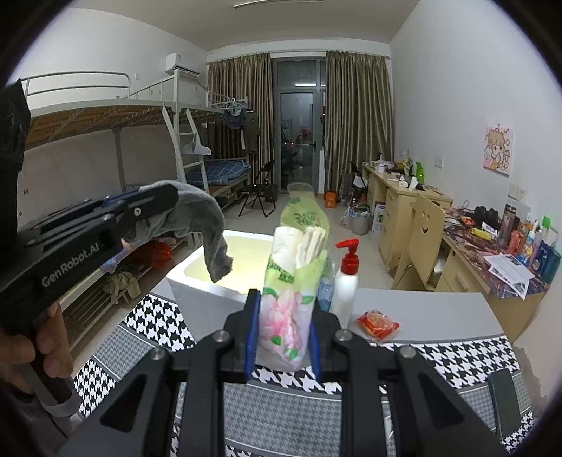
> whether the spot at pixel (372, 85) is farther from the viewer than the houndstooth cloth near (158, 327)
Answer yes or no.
yes
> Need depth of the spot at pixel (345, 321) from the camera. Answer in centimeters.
around 32.8 cm
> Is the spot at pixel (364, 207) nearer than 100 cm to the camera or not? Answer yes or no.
no
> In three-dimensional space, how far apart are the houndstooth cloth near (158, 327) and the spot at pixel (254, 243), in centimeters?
around 27.7 cm
